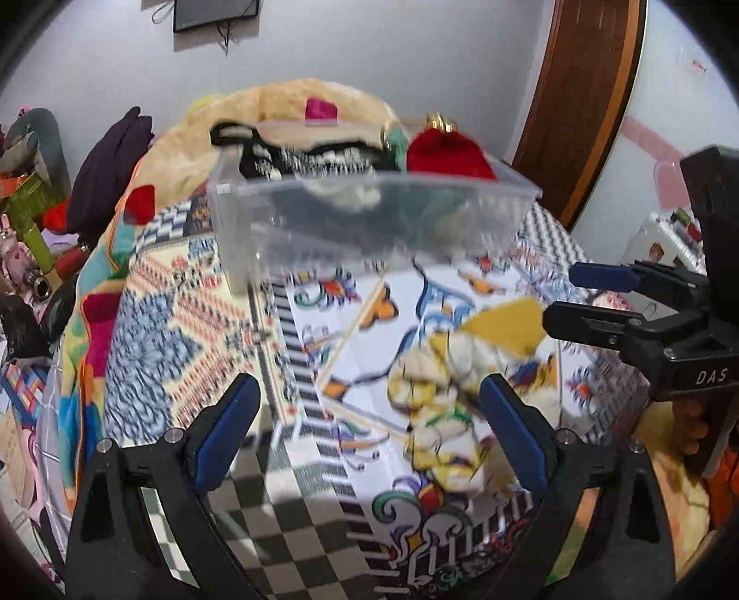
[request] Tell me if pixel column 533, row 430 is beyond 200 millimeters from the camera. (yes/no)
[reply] no
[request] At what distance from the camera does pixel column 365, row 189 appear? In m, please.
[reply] Depth: 0.156 meters.
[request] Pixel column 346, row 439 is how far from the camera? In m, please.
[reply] That's 0.126 meters.
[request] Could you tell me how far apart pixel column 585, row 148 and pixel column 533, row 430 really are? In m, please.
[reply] Around 2.089 meters, point to point.
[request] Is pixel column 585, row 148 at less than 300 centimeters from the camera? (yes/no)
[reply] yes
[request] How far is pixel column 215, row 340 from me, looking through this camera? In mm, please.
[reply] Roughly 150 millimeters from the viewpoint.
